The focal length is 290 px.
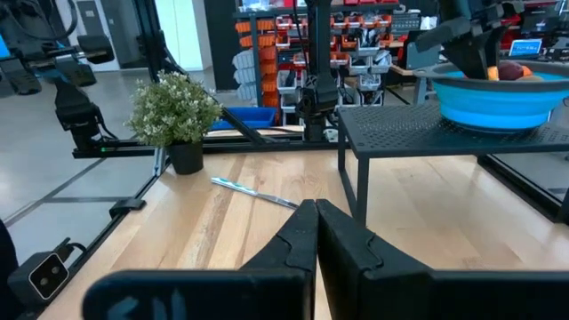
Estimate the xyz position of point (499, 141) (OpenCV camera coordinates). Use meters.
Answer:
(0.296, -0.027, 0.394)

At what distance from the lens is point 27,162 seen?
2.758 meters

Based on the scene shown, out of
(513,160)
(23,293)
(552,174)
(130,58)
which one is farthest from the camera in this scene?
(130,58)

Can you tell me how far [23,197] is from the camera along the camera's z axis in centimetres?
217.2

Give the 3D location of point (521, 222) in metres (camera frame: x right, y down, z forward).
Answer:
(0.370, 0.096, 0.445)

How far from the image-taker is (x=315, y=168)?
2.111 ft

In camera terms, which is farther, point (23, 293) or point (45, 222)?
point (45, 222)

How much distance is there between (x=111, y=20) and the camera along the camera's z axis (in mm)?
4820

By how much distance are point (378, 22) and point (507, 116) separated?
1.928 m

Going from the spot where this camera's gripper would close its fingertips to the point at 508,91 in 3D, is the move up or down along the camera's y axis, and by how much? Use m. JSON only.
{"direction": "up", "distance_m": 0.110}

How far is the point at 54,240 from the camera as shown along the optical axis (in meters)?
1.705

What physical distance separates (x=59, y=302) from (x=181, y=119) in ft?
1.093

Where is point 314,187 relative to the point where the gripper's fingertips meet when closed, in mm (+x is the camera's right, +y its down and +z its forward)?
(47, 32, 464)

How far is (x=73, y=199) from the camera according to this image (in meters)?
2.117

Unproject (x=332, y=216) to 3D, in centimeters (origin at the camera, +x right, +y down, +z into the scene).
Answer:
(1.5, 1.7, 8.8)

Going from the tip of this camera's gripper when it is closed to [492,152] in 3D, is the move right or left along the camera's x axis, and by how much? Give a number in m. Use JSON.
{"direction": "right", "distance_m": 0.269}

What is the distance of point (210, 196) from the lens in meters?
0.561

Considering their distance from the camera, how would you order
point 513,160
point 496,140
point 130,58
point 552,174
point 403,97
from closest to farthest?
point 496,140, point 552,174, point 513,160, point 403,97, point 130,58

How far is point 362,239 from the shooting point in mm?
71

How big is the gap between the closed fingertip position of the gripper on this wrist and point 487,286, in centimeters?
7.6

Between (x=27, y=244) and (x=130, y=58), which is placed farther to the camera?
(x=130, y=58)

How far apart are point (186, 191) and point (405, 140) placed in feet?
1.377

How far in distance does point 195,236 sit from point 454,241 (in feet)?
1.293

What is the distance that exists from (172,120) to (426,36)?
0.436 meters

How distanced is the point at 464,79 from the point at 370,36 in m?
1.906

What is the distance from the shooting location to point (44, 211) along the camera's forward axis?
2.002m

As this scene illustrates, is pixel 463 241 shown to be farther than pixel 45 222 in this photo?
No
